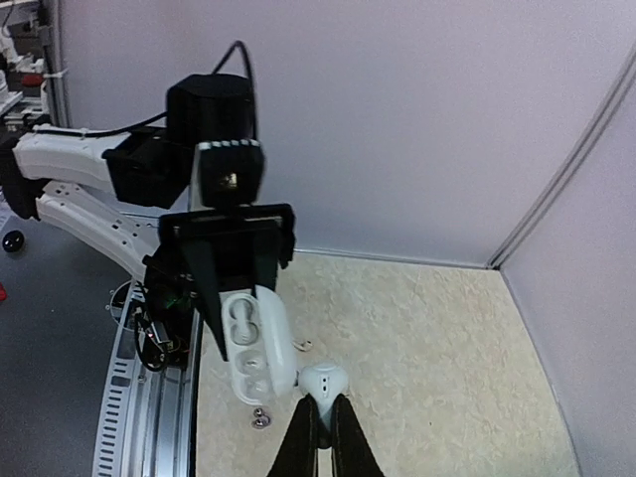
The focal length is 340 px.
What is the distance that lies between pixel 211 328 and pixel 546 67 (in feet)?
2.146

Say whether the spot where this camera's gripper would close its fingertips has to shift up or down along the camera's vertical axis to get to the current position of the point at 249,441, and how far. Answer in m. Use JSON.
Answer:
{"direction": "down", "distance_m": 0.224}

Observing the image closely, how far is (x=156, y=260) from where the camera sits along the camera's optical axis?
1.261 ft

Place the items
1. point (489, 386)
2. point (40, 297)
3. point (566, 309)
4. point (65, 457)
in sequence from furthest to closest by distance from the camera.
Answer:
point (566, 309) → point (489, 386) → point (40, 297) → point (65, 457)

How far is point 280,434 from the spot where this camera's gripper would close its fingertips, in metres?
0.394

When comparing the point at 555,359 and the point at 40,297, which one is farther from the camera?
the point at 555,359

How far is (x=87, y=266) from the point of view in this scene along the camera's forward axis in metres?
0.501

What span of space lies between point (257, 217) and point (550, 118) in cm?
63.2

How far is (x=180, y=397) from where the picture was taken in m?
0.411

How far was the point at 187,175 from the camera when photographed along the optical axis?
30.2cm

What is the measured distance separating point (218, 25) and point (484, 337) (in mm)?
742

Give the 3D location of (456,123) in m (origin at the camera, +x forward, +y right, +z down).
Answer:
(0.548, 0.244, -0.202)

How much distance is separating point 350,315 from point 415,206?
26.4 cm

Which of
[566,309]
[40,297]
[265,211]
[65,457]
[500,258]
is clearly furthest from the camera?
[500,258]

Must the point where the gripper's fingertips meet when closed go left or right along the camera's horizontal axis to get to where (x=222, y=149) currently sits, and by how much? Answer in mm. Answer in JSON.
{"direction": "left", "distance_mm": 51}

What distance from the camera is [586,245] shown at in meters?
0.573

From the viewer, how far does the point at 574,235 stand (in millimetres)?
608

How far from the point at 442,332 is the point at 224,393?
42.1 cm

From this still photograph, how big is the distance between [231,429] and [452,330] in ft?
1.493

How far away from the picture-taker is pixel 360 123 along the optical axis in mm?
537

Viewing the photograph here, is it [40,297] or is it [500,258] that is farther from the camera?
[500,258]

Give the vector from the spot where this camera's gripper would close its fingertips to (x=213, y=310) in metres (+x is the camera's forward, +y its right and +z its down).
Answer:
(0.101, -0.065, -0.009)

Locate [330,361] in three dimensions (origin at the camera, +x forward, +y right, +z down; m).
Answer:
(0.520, 0.018, 0.199)

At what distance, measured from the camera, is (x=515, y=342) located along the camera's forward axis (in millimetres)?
643

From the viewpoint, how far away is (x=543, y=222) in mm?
704

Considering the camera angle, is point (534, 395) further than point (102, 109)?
Yes

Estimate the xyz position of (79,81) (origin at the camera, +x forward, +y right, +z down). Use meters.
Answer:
(0.412, -0.385, -0.250)
